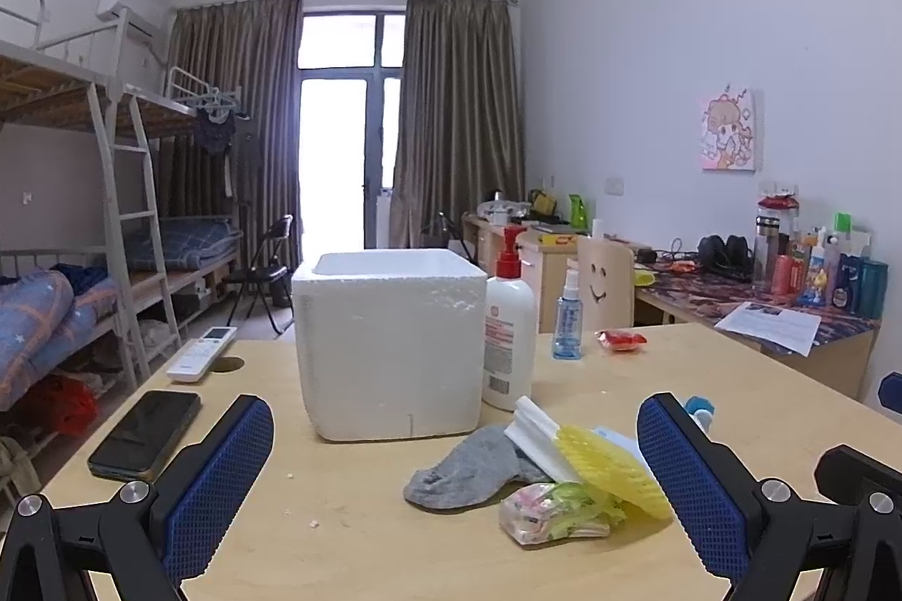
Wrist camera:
Which way the white foam box at (389, 324) moves to reach the white remote, left or right in the image: left.
the black phone is the destination; in depth from the camera, the white remote goes closer
Looking at the image, the black phone is positioned relative to the white foam box at (389, 324) in this vertical direction: down.
